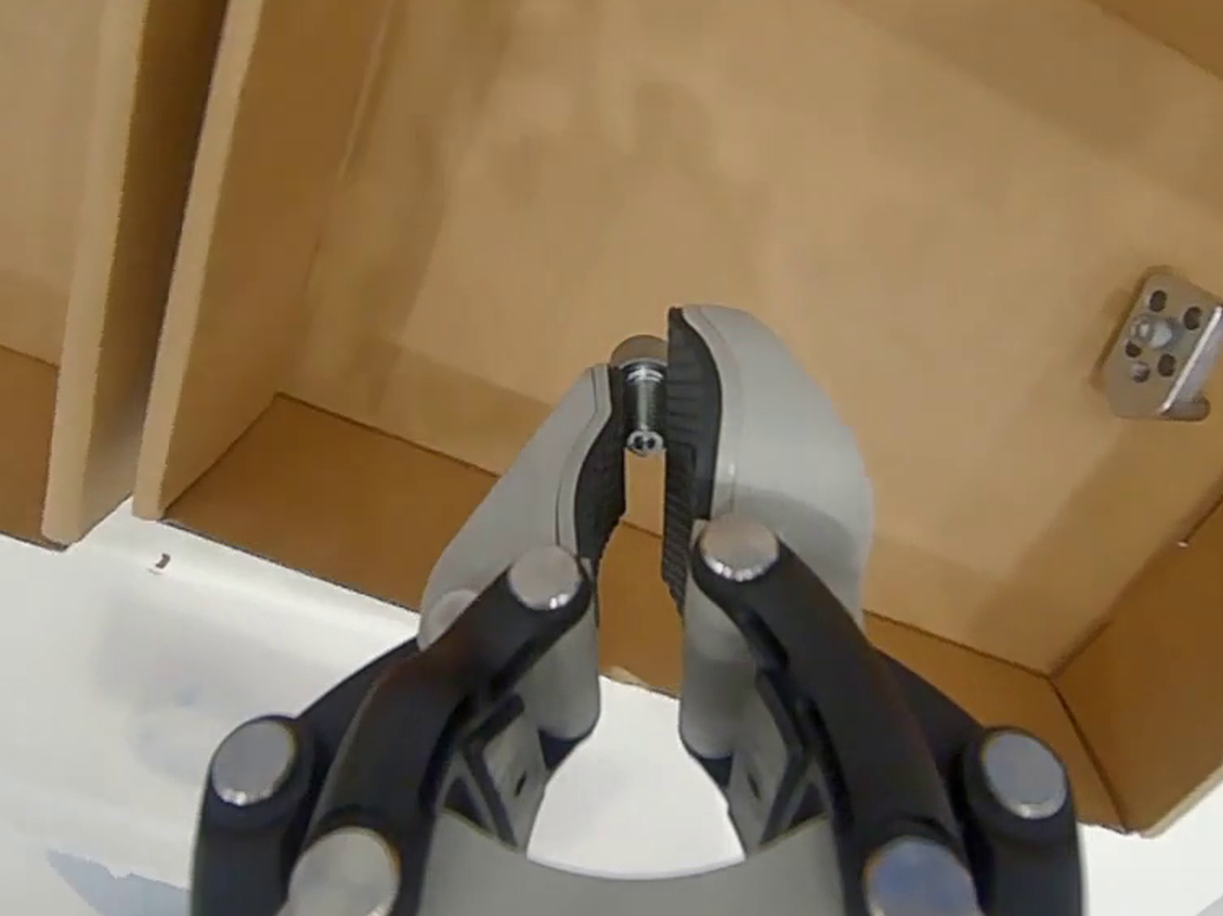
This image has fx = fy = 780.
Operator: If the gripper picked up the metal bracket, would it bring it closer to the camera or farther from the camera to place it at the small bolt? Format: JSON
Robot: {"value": "closer"}
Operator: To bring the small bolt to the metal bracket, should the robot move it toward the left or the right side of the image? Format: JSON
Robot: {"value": "right"}
